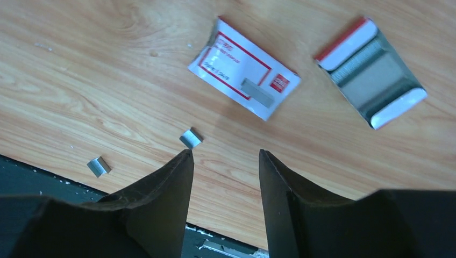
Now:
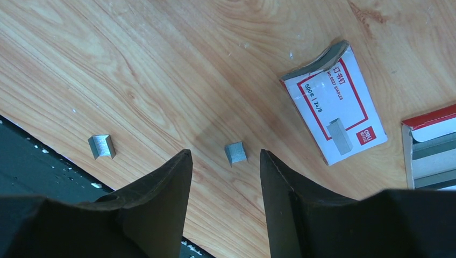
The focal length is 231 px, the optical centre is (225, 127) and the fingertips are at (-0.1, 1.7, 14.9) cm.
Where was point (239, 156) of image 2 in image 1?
[196, 140]
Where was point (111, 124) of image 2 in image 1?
[98, 148]
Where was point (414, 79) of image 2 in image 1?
[300, 18]
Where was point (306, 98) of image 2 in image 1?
[211, 73]
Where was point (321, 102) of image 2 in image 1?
[224, 71]
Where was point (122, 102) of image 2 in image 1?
[97, 129]
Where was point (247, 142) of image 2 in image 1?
[195, 126]
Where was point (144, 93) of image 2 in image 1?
[107, 117]
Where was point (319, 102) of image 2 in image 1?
[222, 72]
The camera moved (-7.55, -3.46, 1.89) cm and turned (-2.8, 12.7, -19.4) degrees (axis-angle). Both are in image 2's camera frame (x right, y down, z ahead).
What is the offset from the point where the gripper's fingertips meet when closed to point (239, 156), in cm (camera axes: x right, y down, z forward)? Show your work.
Same point in image 1: (196, 140)
Lens distortion: small
Corrected for the turn = (196, 140) rotated by (2.8, -12.7, 19.4) degrees = (142, 109)
Parallax in x = 142 − 239 = -97 px
Pixels from centre = 142 − 225 = -83 px
Depth = (focal length × move right − pixels from centre × move ahead) ÷ parallax = (231 × (-7.55) − (-83) × 1.89) ÷ (-97) = (-1744.05 − (-156.87)) ÷ (-97) = -1587.18 ÷ (-97) = 16.4 cm
Right of the camera = (x − centre x) × depth ÷ focal length = (239 − 225) × 16.4 ÷ 231 = 1.0 cm
Down from the camera = (y − centre y) × depth ÷ focal length = (156 − 127) × 16.4 ÷ 231 = 2.1 cm
Offset = (right, down, depth) − fingertips = (1.0, 2.1, 16.4) − (-0.1, 1.7, 14.9) = (1.1, 0.4, 1.5) cm
Between the fingers? maybe
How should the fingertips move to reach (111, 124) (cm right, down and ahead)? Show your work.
Same point in image 1: (98, 148)
Lens distortion: small
Corrected for the turn = (98, 148) rotated by (2.8, -12.7, 19.4) degrees = (24, 79)
Parallax in x = 24 − 111 = -87 px
Pixels from centre = 24 − 225 = -201 px
Depth = (focal length × move right − pixels from centre × move ahead) ÷ parallax = (231 × (-7.55) − (-201) × 1.89) ÷ (-87) = (-1744.05 − (-379.89)) ÷ (-87) = -1364.16 ÷ (-87) = 15.7 cm
Right of the camera = (x − centre x) × depth ÷ focal length = (111 − 225) × 15.7 ÷ 231 = -7.7 cm
Down from the camera = (y − centre y) × depth ÷ focal length = (124 − 127) × 15.7 ÷ 231 = -0.2 cm
Offset = (right, down, depth) − fingertips = (-7.7, -0.2, 15.7) − (-0.1, 1.7, 14.9) = (-7.6, -1.9, 0.8) cm
Between the fingers? no
